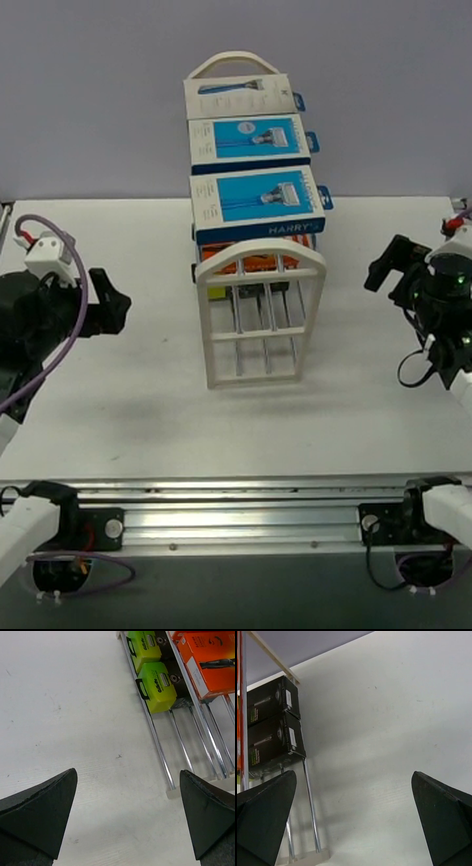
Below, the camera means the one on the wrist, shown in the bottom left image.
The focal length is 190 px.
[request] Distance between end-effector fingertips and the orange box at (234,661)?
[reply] 26.2 centimetres
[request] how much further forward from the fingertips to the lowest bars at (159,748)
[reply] 20.1 centimetres
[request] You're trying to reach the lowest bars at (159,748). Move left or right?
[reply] right
